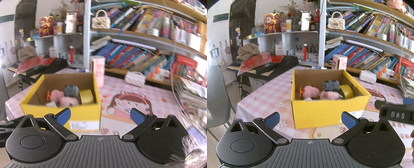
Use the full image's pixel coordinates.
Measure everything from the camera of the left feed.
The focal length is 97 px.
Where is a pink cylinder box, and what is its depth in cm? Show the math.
Position in the image: (98, 69)
Edge pixels: (96, 82), (97, 55)
Size in the image = √((97 − 96)² + (82 − 55)²) = 27 px
Real size ≈ 14.1 cm
Depth = focal length × real size / size in the image = 97 × 14.1 / 27 = 50.7 cm
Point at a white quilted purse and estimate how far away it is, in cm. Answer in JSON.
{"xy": [135, 78], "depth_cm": 54.2}
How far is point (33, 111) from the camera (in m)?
0.206
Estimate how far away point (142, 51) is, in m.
0.587
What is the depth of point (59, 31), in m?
0.744
